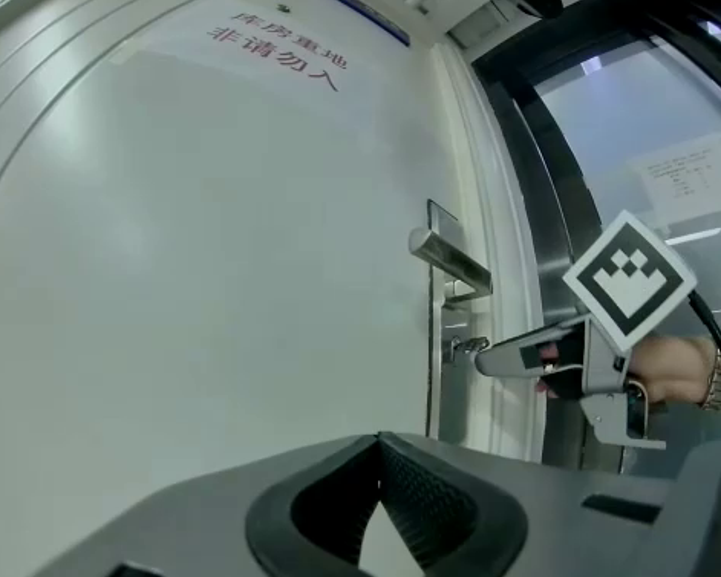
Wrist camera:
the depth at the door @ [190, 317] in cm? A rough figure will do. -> around 13cm
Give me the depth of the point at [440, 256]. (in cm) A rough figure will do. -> around 18cm
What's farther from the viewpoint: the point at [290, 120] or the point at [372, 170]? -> the point at [372, 170]
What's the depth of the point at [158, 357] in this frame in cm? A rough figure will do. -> around 11cm
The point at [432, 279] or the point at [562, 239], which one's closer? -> the point at [432, 279]
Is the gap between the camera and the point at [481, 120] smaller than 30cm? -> nope
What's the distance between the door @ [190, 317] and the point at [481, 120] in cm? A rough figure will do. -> around 66cm
